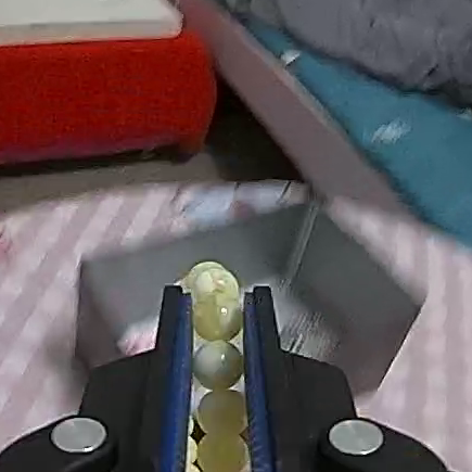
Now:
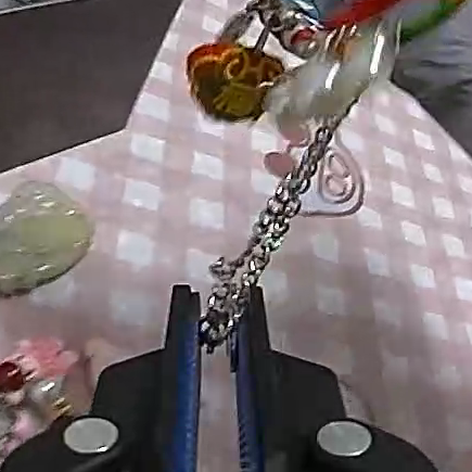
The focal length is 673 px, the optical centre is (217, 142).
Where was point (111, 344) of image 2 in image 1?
out of view
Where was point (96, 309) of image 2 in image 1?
out of view
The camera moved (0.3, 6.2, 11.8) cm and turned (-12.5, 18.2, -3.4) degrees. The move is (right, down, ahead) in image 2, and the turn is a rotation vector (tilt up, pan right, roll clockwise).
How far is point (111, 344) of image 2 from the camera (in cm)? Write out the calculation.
Match in image 1: out of view, so can't triangulate
Estimated depth ~ 18.3 cm
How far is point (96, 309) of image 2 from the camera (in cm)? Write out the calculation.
Match in image 1: out of view, so can't triangulate
Estimated depth ~ 18.9 cm
